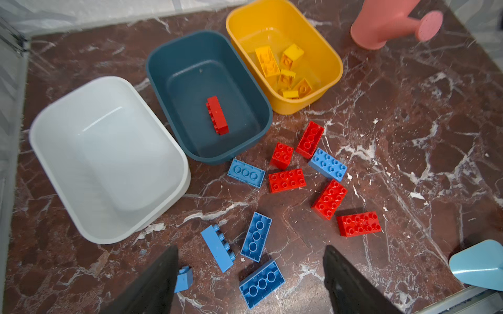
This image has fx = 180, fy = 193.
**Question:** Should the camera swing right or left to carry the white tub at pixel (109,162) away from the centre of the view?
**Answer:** right

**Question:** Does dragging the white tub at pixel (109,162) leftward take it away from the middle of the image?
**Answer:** yes

